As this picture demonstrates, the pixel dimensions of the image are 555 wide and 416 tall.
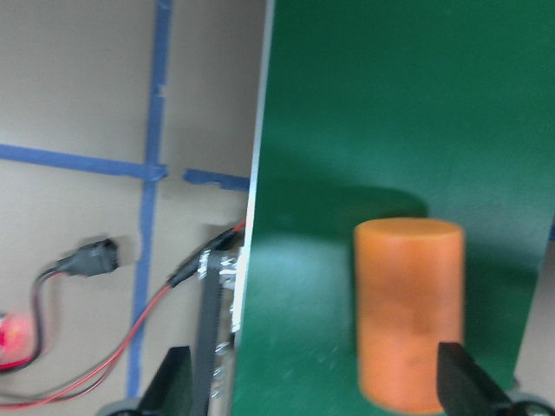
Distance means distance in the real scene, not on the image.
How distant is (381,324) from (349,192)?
0.206 ft

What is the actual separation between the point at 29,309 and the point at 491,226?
30.1cm

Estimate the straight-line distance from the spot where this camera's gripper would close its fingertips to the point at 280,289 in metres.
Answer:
0.049

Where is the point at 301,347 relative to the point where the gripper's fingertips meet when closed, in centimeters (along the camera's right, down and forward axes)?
(-0.1, 1.5, 5.0)

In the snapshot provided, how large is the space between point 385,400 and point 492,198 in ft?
0.354

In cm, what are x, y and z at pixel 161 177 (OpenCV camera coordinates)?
(-7.9, -2.2, 26.8)

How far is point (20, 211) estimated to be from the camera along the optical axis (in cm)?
27.2

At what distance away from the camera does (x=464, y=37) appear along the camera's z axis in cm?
18.3

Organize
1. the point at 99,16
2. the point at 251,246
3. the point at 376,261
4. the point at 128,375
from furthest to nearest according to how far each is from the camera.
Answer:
the point at 128,375 → the point at 99,16 → the point at 251,246 → the point at 376,261

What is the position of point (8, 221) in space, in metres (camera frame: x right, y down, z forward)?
(-0.185, 0.008, 0.273)

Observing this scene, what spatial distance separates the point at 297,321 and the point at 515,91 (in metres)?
0.153

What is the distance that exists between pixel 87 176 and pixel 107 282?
0.244ft

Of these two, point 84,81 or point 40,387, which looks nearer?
point 84,81

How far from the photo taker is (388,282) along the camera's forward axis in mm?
173

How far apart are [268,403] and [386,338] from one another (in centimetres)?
8.1

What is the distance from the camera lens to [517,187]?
0.194 m

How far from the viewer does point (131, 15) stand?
9.86 inches

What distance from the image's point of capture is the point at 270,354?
0.211m

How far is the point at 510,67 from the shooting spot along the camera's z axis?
185 millimetres

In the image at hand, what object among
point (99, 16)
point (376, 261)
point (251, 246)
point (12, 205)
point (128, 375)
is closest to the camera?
point (376, 261)

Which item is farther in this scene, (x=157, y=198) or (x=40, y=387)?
(x=40, y=387)

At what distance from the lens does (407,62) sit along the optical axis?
0.608ft

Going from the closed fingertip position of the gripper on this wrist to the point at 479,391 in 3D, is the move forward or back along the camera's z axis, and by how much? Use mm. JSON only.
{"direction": "back", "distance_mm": 48}

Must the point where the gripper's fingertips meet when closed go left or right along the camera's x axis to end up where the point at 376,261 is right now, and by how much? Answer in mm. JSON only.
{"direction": "right", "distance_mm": 30}

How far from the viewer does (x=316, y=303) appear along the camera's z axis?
0.677 ft

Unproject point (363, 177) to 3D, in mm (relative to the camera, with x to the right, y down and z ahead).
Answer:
(41, -16, 195)

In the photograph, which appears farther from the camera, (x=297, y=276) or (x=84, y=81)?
(x=84, y=81)
